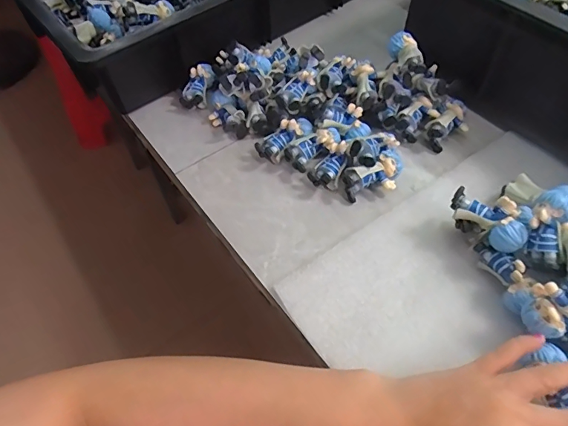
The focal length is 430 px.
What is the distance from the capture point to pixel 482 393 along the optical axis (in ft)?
0.853

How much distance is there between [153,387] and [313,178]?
0.234m

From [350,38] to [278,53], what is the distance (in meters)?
0.150

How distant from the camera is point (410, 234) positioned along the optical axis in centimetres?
38.5

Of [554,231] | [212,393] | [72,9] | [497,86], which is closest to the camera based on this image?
[212,393]

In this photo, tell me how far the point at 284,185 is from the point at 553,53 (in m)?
0.279

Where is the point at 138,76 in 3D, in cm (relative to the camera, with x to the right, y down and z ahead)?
(-16.0, -14.9, 46.9)

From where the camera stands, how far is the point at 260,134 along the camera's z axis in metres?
0.465

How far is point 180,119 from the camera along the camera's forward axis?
495 mm

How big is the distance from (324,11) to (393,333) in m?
0.472

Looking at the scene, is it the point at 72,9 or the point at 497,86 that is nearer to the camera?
the point at 497,86

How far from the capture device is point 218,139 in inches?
18.47

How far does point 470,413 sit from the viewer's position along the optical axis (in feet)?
0.821

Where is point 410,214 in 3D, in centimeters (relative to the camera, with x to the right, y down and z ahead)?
(11.7, 0.2, 39.8)

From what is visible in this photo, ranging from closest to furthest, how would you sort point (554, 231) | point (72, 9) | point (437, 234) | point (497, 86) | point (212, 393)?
point (212, 393), point (554, 231), point (437, 234), point (497, 86), point (72, 9)

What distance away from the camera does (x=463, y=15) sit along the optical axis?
434mm

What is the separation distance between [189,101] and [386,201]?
24.9cm

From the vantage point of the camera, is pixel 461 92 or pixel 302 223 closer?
pixel 302 223

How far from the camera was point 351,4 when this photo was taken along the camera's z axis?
2.062 ft

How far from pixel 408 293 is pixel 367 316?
0.041 metres

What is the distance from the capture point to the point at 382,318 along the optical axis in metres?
0.344

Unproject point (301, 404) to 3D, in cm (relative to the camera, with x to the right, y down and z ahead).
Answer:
(1.1, 12.2, 27.4)

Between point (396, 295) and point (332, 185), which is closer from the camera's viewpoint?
point (396, 295)
